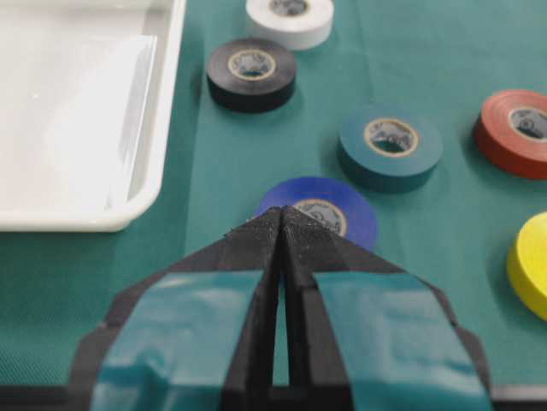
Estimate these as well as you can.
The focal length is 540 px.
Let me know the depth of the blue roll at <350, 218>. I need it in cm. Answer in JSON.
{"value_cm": 32.6}
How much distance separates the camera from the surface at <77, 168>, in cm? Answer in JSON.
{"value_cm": 35.6}
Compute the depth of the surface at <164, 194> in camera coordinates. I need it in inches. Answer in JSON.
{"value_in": 13.7}
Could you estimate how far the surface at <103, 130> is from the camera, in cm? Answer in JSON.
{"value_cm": 38.1}
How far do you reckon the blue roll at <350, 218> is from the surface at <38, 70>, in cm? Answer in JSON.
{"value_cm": 27.3}
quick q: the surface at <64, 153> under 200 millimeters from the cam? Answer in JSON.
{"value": false}
